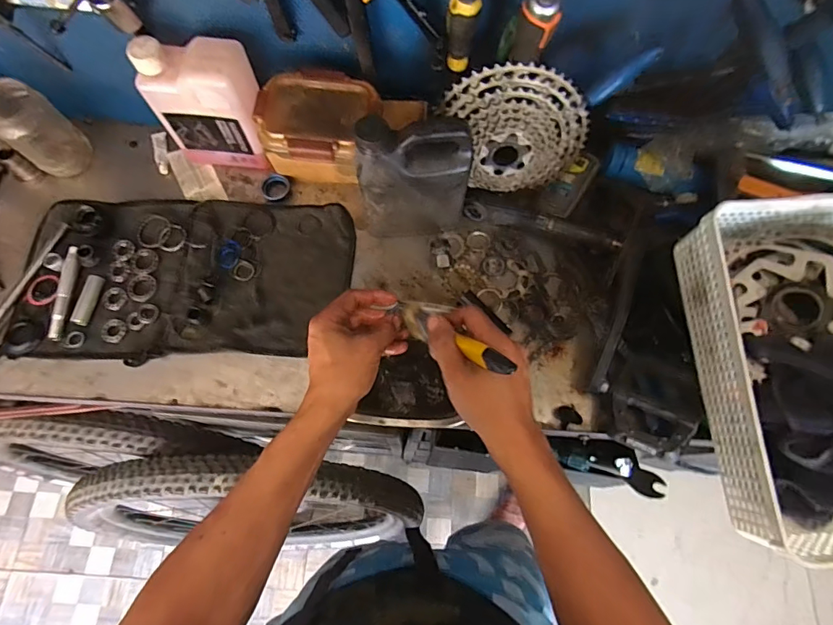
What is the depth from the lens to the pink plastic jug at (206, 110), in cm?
59.8
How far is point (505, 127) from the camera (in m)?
0.543
